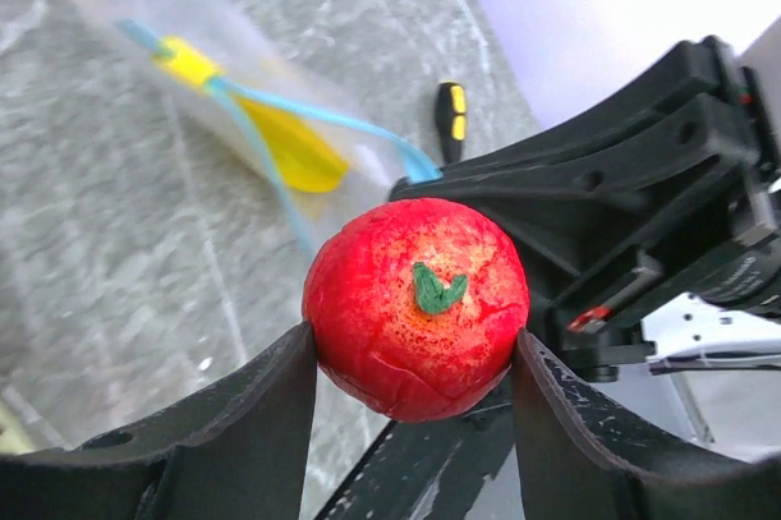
the red fruit est. width: 2.1 inches
the red fruit camera distance: 5.1 inches
